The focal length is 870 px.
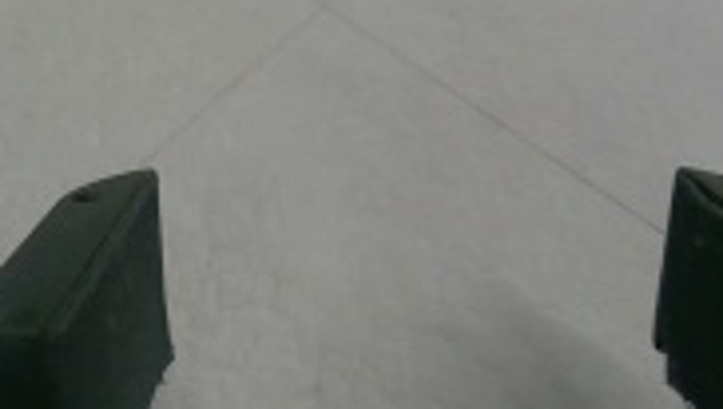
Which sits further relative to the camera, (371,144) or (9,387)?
(371,144)

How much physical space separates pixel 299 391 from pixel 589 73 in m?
0.076

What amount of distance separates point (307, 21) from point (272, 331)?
2.38 inches

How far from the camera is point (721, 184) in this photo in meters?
0.090

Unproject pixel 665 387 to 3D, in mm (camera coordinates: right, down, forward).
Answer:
(44, 27, 128)

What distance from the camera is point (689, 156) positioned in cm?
14.6

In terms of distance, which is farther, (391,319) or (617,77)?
(617,77)

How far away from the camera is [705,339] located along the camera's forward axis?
0.089m

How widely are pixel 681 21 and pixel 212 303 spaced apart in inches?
3.89

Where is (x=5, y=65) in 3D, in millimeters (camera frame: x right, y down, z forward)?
(-66, -26, 157)

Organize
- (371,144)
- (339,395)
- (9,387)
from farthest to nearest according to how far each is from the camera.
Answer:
(371,144) > (339,395) > (9,387)

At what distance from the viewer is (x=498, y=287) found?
136mm

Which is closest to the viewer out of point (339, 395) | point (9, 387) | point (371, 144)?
point (9, 387)

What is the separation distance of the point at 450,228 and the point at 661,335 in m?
0.038

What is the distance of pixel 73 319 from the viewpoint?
69 mm

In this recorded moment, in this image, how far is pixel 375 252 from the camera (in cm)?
13.9

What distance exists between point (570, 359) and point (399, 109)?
51 mm

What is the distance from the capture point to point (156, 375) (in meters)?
0.096

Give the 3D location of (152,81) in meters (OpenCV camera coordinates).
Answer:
(-0.038, -0.022, 0.155)

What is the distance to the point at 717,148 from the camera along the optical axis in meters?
0.147

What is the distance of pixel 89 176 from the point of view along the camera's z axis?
0.146 m

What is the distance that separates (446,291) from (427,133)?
0.096 ft
